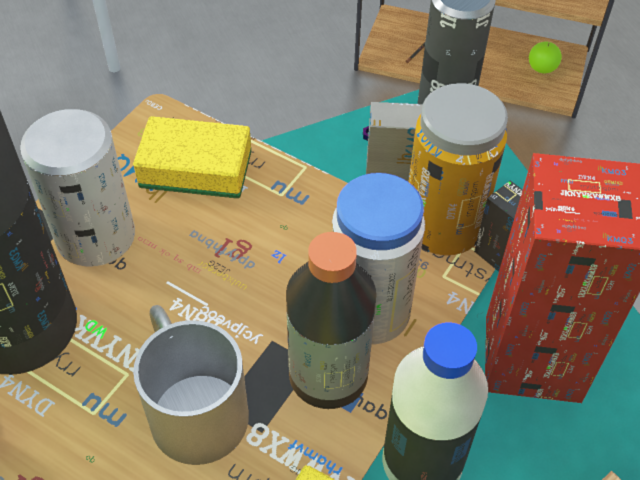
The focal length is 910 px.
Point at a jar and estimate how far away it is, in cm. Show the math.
Position in the image: (457, 163)
Edge pixels: (412, 158), (496, 179)
Size in pixels = sqrt((496 - 412)^2 + (179 - 158)^2) = 87 px
Actual size: about 6.5 cm
Depth = focal length * actual size / size in pixels = 910 * 6.5 / 87 = 68.0 cm
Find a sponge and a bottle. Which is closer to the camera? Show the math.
Sponge: pixel (193, 157), depth: about 77.7 cm
Bottle: pixel (435, 407), depth: about 53.8 cm
Compare the depths: 53.8 < 77.7
Closer: bottle
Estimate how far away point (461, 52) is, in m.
0.770
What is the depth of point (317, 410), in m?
0.672
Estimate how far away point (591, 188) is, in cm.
55.2
